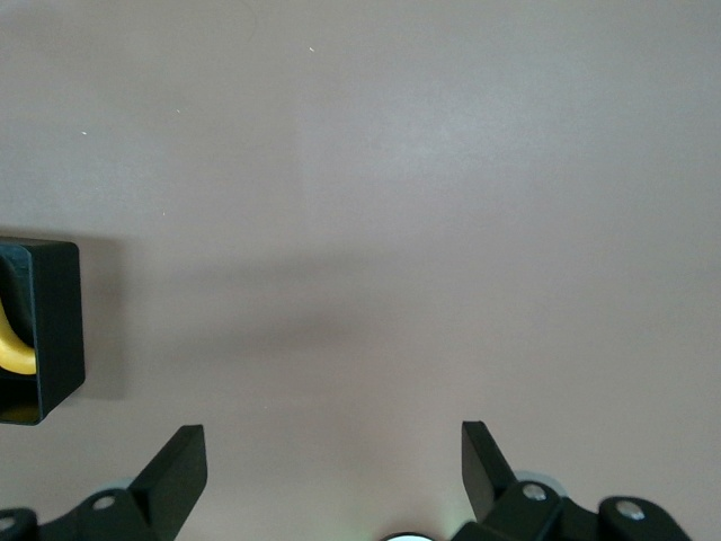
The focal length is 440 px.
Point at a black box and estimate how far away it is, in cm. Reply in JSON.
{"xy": [38, 269], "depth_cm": 54.5}
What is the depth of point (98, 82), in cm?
59.0
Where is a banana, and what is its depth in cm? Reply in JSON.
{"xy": [16, 354], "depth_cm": 58.9}
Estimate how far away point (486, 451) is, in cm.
12.6
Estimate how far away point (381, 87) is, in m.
0.57
